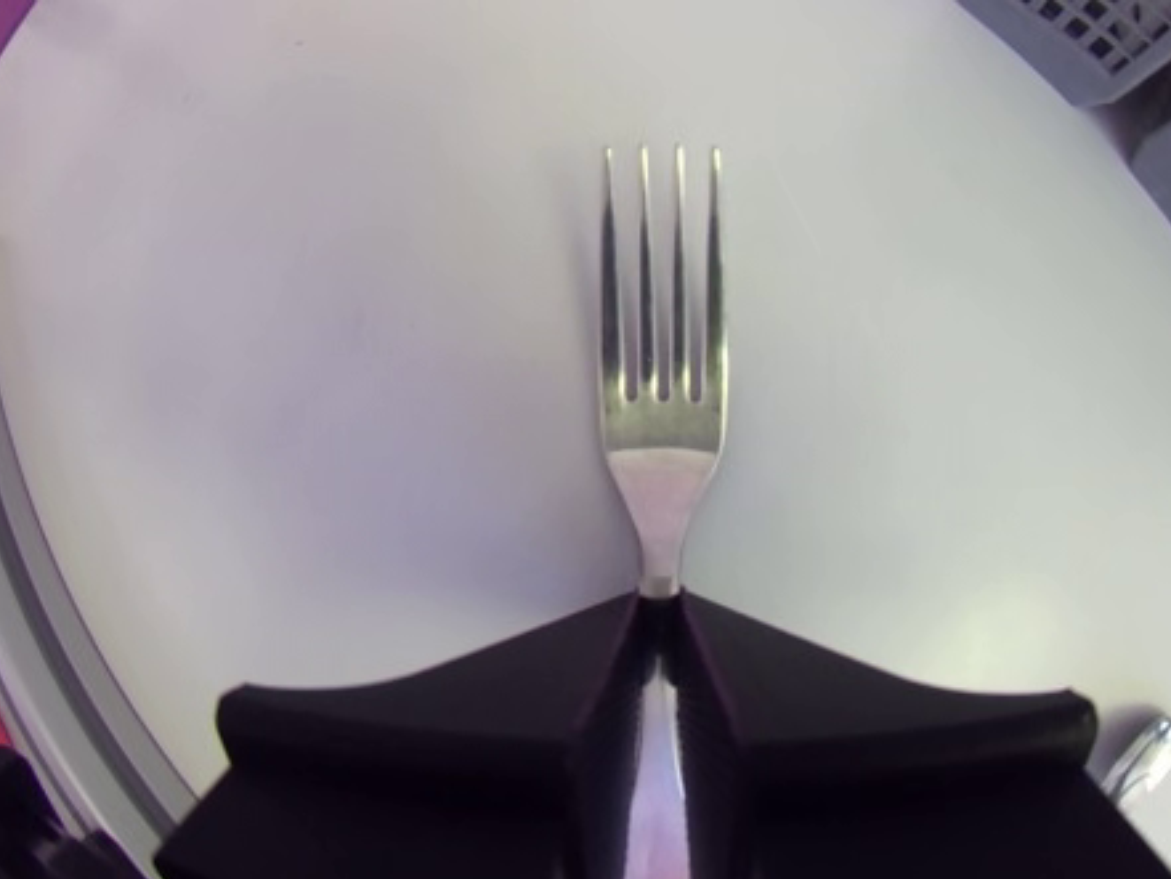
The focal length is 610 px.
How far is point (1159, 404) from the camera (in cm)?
11.3
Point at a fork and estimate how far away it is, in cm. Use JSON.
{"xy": [665, 383], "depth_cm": 11.1}
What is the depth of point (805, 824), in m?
0.04
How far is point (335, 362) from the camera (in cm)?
11.8
